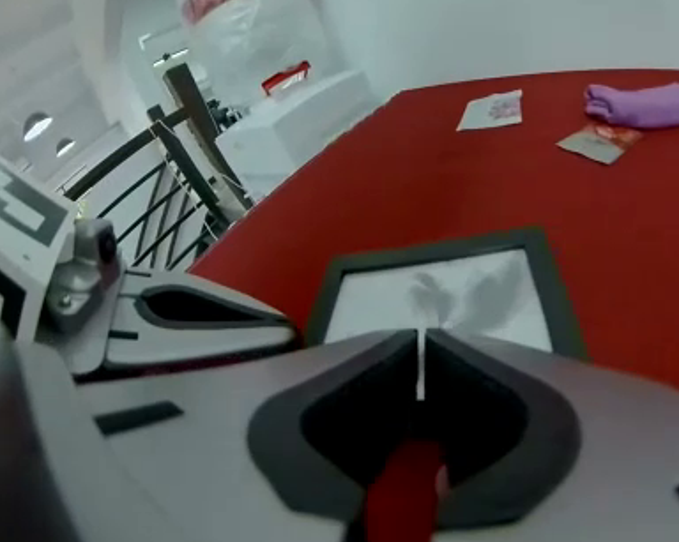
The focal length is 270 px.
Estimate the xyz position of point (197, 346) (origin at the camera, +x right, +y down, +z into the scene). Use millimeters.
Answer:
(-73, 40, 140)

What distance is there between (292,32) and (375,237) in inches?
18.50

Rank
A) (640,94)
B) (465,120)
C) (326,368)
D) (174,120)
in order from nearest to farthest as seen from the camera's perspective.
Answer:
(326,368) < (640,94) < (465,120) < (174,120)

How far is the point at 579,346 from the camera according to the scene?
9.2cm

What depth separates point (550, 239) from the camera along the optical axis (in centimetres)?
13.8

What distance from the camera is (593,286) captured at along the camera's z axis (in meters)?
0.108

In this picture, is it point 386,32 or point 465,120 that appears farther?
point 386,32

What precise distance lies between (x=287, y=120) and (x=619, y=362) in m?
0.510

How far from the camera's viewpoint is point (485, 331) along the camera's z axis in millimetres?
122

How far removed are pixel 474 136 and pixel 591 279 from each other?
22.5 cm

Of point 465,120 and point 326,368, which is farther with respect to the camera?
point 465,120

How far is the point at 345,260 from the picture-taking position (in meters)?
0.204

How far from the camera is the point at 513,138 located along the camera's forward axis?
22.0cm

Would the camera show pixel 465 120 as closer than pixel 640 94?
No

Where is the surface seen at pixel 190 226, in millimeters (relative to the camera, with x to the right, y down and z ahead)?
(-1489, -370, 2615)

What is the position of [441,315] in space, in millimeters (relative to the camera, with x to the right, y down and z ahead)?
(54, 26, 143)

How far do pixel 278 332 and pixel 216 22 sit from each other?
1.772ft

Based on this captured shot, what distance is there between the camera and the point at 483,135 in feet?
0.821

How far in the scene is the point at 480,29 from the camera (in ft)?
0.999

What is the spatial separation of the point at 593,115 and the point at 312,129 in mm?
454

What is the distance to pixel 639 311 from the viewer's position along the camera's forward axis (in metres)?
0.086

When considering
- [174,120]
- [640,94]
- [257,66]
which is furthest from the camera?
[174,120]

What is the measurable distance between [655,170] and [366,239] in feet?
0.841
